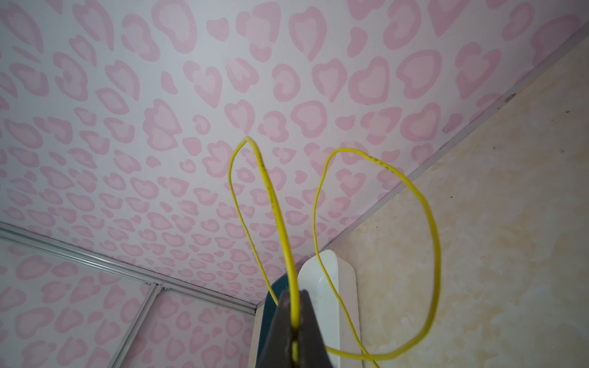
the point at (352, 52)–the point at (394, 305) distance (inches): 16
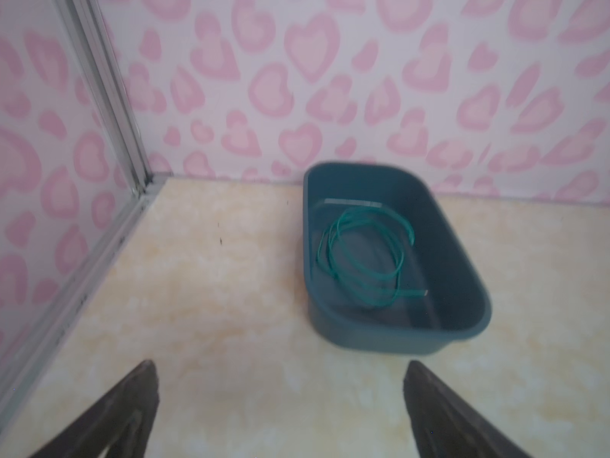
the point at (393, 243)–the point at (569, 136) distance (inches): 13
